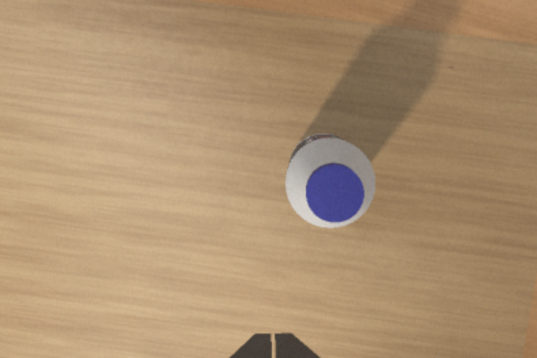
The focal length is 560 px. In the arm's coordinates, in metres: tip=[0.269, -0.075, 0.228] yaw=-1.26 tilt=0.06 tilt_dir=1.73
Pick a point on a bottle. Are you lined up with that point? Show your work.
Bottle: at (329, 181)
Spot straight below the gripper: (289, 204)
Error right in the image ≈ 0.025 m
Error up in the image ≈ 0.034 m
Image right, in the arm's axes = (cos(yaw), sin(yaw)) = (cos(-1.26), sin(-1.26)) = (0.306, -0.952)
Image up, in the arm's axes = (-sin(yaw), cos(yaw)) = (0.952, 0.306)
Move = error right · image right + error up · image up = 0.025 · (0.306, -0.952) + 0.034 · (0.952, 0.306) = (0.040, -0.013) m
Goal = tip + move = (0.269, -0.075) + (0.040, -0.013) = (0.309, -0.088) m
Distance to move = √(0.040² + (-0.013)²) = 0.042 m
Lined up (within 0.02 m)? 0.042 ≥ 0.02, so no
